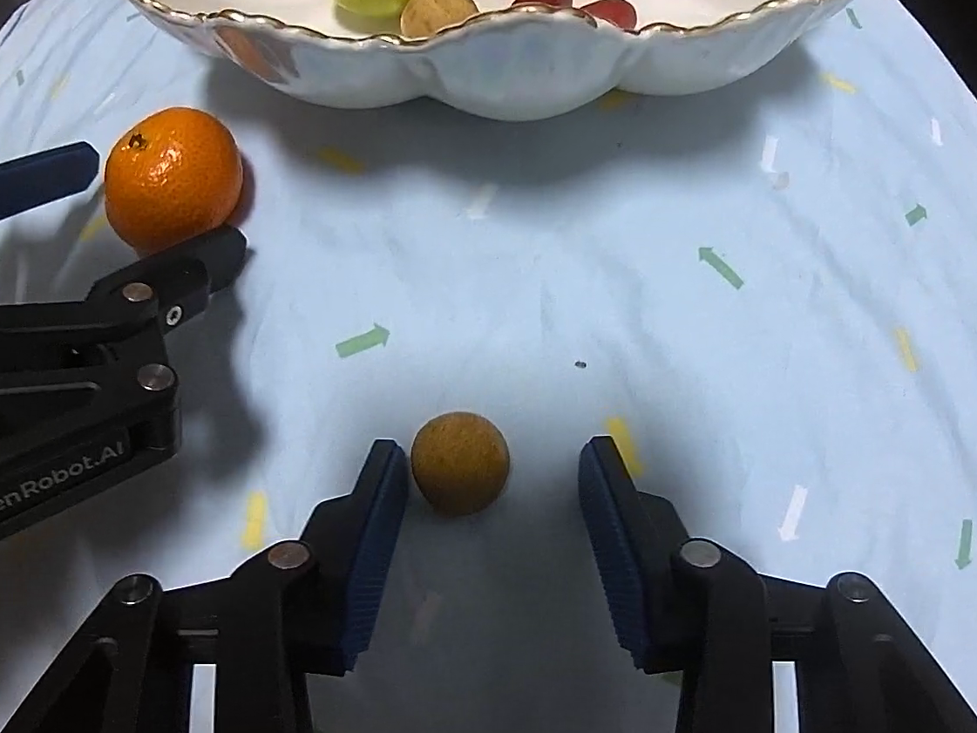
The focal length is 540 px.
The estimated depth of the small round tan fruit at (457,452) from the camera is 11.6 cm.
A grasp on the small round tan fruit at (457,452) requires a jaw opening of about 2.2 cm.
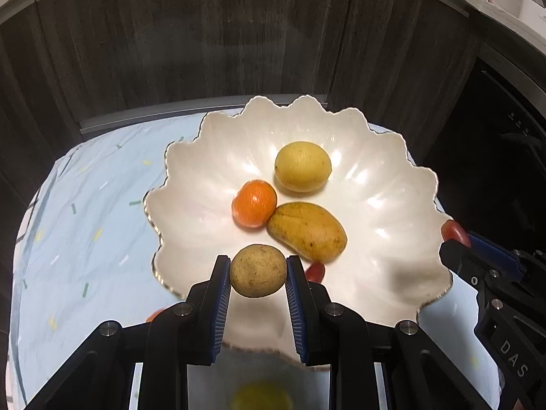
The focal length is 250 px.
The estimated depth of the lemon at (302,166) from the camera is 24.2 cm.
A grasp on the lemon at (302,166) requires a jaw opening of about 6.0 cm.
